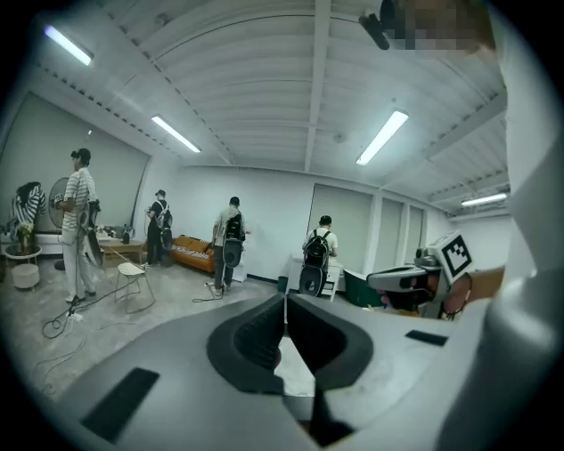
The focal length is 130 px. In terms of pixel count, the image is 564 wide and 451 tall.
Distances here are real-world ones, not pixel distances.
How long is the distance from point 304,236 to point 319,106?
248.4 cm

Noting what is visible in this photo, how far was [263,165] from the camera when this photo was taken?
3129mm

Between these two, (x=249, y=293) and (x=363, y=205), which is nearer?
(x=249, y=293)

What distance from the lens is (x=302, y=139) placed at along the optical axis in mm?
2146

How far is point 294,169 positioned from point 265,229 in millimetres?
1601

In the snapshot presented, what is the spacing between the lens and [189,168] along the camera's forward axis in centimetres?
348.0

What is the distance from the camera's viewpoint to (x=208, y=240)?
3.278m

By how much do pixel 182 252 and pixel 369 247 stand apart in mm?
4441

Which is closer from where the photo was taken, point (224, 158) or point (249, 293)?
point (249, 293)

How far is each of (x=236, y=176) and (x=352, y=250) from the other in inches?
137.38

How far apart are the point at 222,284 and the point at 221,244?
0.719 m

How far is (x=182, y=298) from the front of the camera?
1.591 meters

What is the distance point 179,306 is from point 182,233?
102.73 inches

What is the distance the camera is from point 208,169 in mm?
3415

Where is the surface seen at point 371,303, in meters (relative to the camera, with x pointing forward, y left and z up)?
(2.195, -1.824, -1.592)

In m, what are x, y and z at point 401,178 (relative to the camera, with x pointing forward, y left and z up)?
(2.114, -2.416, 0.965)

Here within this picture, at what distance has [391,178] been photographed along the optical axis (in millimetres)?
2354

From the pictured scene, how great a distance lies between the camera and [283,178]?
10.549ft

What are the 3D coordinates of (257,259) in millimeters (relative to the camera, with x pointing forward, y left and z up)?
(3132, 597, -812)

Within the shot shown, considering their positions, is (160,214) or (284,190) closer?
(160,214)

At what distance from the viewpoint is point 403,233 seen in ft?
9.293
